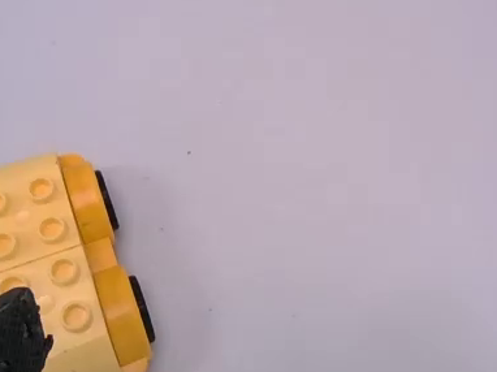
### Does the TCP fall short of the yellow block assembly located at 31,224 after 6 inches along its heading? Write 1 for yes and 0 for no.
0

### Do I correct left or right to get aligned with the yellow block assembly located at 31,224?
Left.

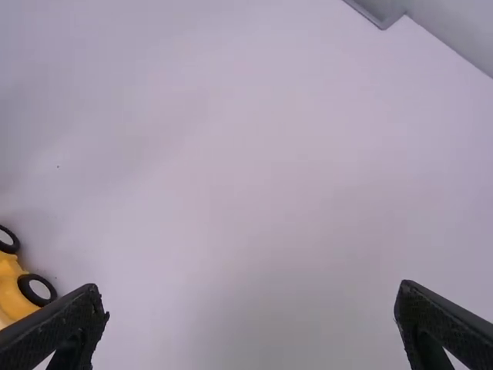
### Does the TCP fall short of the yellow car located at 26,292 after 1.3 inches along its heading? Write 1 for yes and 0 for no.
1

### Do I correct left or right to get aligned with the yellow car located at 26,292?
Left.

